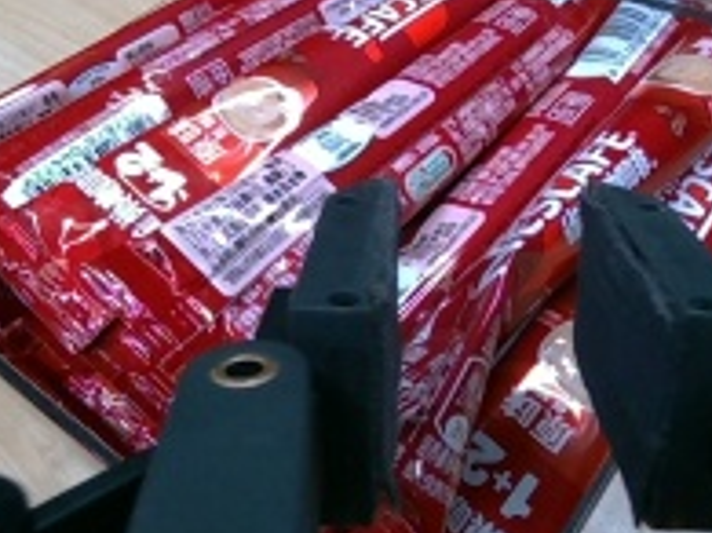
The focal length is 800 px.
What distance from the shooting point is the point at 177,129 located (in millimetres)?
143

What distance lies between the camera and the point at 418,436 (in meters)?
0.10

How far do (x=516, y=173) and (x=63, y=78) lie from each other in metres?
0.09

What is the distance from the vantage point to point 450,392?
9.9 cm

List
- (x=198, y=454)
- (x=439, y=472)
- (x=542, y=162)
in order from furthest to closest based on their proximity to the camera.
(x=542, y=162)
(x=439, y=472)
(x=198, y=454)

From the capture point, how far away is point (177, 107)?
0.15 metres

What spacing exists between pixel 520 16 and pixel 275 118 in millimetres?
58

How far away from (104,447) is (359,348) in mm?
50

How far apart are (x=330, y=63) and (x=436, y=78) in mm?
22

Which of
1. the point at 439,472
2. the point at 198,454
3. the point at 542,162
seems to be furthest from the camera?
the point at 542,162

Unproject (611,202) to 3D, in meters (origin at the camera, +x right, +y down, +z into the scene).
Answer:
(0.030, -0.007, 0.090)

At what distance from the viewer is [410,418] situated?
3.95 inches

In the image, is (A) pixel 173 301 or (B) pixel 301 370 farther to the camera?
(A) pixel 173 301

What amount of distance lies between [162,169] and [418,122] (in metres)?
0.04

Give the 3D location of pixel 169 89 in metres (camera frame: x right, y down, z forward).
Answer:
(-0.036, -0.034, 0.155)

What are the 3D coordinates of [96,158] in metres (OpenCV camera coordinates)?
(-0.045, -0.019, 0.142)

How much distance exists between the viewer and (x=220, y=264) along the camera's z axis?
0.385 ft

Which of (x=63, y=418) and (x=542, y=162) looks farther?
(x=542, y=162)

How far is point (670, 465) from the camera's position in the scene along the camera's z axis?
0.242 ft

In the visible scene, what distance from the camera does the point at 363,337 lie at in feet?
0.23

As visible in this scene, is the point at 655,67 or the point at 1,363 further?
the point at 655,67

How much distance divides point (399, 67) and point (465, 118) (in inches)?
0.81

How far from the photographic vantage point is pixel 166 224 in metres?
0.12
